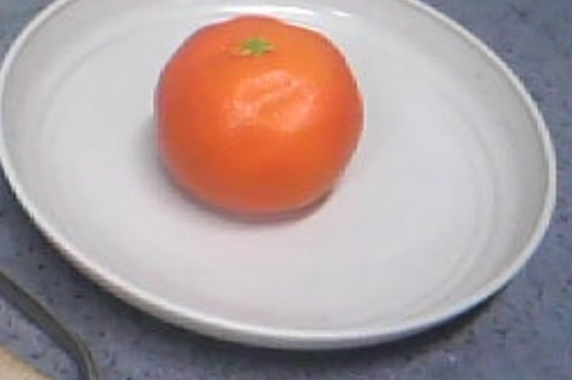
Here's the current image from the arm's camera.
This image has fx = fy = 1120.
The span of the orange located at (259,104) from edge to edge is 7.0 centimeters.
